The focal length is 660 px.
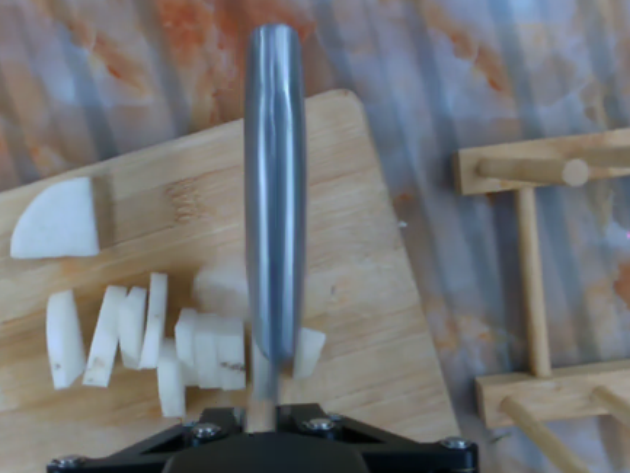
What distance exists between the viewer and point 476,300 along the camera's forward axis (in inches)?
13.15

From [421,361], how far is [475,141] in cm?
10.9

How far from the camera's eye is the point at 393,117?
0.323m

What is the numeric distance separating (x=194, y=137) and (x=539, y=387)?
0.667ft

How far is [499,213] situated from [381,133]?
0.230ft

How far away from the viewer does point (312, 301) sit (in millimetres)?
311

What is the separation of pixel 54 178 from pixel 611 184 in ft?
0.880

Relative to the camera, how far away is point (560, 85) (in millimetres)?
326

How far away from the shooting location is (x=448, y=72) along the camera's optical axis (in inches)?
12.69

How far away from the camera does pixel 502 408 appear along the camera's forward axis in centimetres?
32.3

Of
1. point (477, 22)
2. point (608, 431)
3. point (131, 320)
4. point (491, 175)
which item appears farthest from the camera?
point (608, 431)

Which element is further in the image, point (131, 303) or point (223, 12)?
point (223, 12)

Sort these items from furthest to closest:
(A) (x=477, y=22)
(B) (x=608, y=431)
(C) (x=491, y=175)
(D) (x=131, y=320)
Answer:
(B) (x=608, y=431), (A) (x=477, y=22), (C) (x=491, y=175), (D) (x=131, y=320)

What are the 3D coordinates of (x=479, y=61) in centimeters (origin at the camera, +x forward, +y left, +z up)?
(32.3, -7.8, 8.3)

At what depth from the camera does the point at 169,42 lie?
312mm

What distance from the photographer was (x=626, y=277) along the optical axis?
0.338 metres

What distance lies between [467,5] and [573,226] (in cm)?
11.9

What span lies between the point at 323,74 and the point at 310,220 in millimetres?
71

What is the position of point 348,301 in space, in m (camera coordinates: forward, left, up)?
(0.312, -0.016, -0.031)

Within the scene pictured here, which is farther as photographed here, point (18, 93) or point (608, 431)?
point (608, 431)

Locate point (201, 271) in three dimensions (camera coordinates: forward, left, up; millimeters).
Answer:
(306, 53, -16)

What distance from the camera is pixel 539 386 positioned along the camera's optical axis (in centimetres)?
32.5
